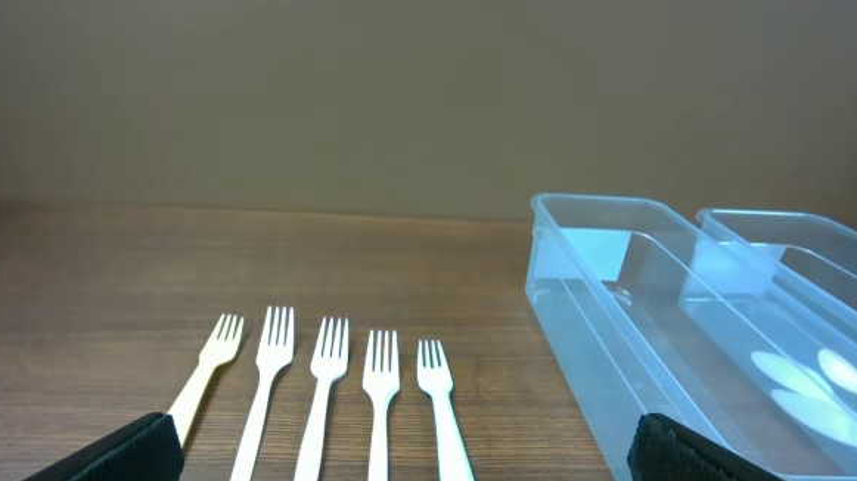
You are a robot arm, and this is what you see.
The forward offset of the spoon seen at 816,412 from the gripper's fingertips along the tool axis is 0.195 m.
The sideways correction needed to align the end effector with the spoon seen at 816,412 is 0.299 m right.
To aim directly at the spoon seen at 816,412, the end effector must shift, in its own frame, down.
